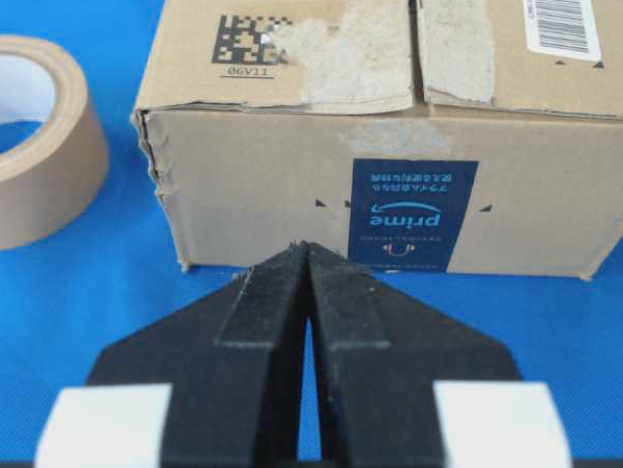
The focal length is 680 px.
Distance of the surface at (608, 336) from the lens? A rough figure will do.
roughly 31 centimetres

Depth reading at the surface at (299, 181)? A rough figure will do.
roughly 28 centimetres

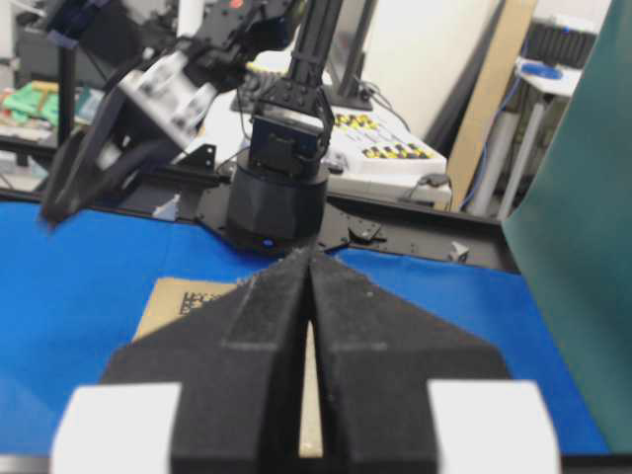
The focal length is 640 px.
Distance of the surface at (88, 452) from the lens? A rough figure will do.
roughly 6 centimetres

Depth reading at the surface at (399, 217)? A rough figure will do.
roughly 98 centimetres

